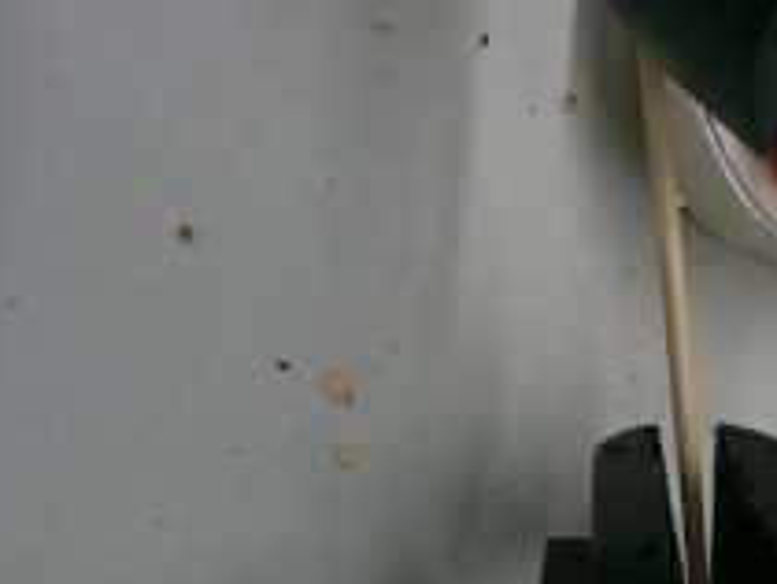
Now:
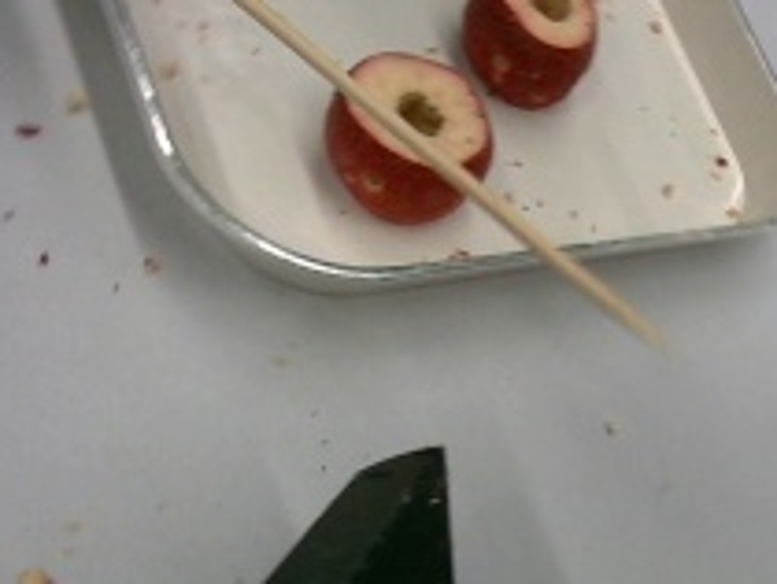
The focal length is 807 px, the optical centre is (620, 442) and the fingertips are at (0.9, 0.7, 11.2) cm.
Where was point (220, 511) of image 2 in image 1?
[522, 402]
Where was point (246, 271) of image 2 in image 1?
[637, 157]
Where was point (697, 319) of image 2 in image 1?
out of view
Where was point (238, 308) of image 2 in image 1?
[621, 194]
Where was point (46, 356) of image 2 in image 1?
[443, 146]
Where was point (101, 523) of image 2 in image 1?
[418, 355]
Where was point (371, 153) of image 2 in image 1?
out of view
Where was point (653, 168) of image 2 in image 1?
out of view
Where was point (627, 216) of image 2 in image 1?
out of view
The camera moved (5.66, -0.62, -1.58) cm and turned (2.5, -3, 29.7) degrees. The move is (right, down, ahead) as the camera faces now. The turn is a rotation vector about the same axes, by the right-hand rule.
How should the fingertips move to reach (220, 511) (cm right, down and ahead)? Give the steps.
Same point in image 1: (522, 402)
Lens distortion: small
Corrected for the turn = (522, 402) rotated by (-2.5, 3, -29.7) degrees = (565, 479)
Shift in x = 565 - 220 = 345 px
Pixels from centre = 565 - 620 = -55 px
Depth = (focal length * move right - pixels from centre * move ahead) / shift = (807 * 5.66 - (-55) * (-1.58)) / 345 = (4567.62 - 86.9) / 345 = 4480.72 / 345 = 13.0 cm
Right of the camera = (x - centre x) * depth / focal length = (220 - 620) * 13.0 / 807 = -6.4 cm
Down from the camera = (y - centre y) * depth / focal length = (511 - 442) * 13.0 / 807 = 1.1 cm
From the fingertips = (right, down, depth) - fingertips = (-6.4, 1.1, 13.0) - (0.9, 0.7, 11.2) = (-7.3, 0.4, 1.8) cm
Between the fingers? no
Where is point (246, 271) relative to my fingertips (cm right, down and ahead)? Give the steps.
Same point in image 1: (637, 157)
Lens distortion: small
Corrected for the turn = (637, 157) rotated by (-2.5, 3, -29.7) degrees = (544, 213)
Shift in x = 544 - 246 = 298 px
Pixels from centre = 544 - 620 = -76 px
Depth = (focal length * move right - pixels from centre * move ahead) / shift = (807 * 5.66 - (-76) * (-1.58)) / 298 = (4567.62 - 120.08) / 298 = 4447.54 / 298 = 14.9 cm
Right of the camera = (x - centre x) * depth / focal length = (246 - 620) * 14.9 / 807 = -6.9 cm
Down from the camera = (y - centre y) * depth / focal length = (271 - 442) * 14.9 / 807 = -3.2 cm
From the fingertips = (right, down, depth) - fingertips = (-6.9, -3.2, 14.9) - (0.9, 0.7, 11.2) = (-7.8, -3.9, 3.7) cm
Between the fingers? no
